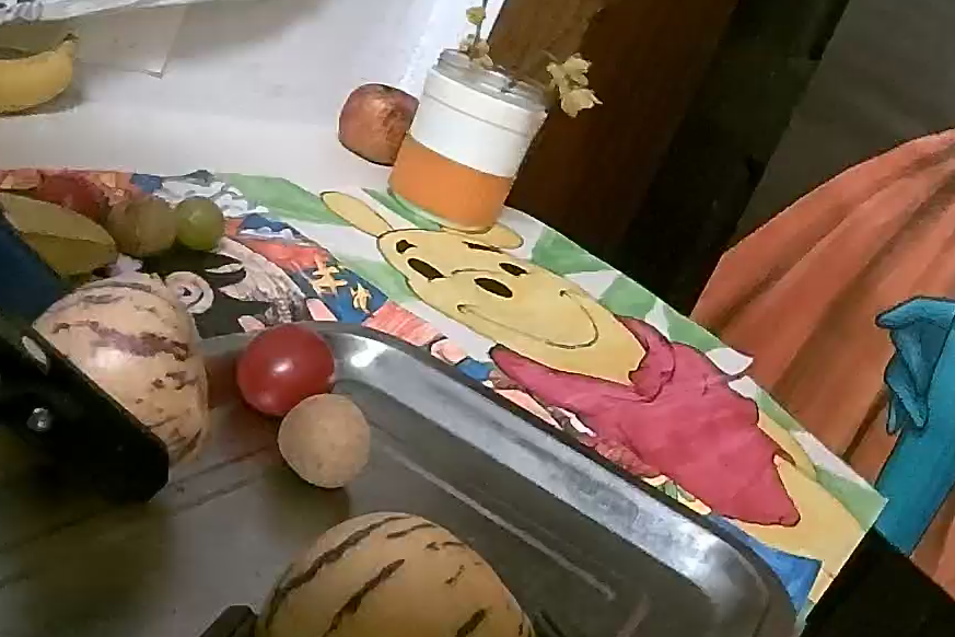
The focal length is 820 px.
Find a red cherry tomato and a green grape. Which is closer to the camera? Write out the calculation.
Red cherry tomato: pixel (287, 363), depth: about 25.7 cm
Green grape: pixel (196, 216), depth: about 34.3 cm
Compare the depths: 25.7 < 34.3
Closer: red cherry tomato
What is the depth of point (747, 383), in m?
0.484
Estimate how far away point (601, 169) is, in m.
0.671
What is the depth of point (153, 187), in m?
0.400
